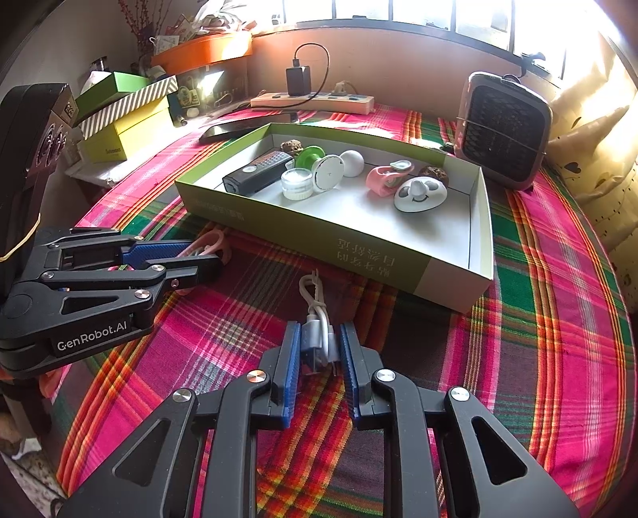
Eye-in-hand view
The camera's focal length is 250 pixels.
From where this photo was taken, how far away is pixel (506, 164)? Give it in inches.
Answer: 8.0 inches
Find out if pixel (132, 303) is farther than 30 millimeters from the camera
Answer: yes
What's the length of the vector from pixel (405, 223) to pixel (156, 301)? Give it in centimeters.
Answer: 17.5 centimeters
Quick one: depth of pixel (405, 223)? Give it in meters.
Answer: 0.182 meters
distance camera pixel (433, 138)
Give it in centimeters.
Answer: 31.7 centimeters
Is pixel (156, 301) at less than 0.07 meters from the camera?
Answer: no
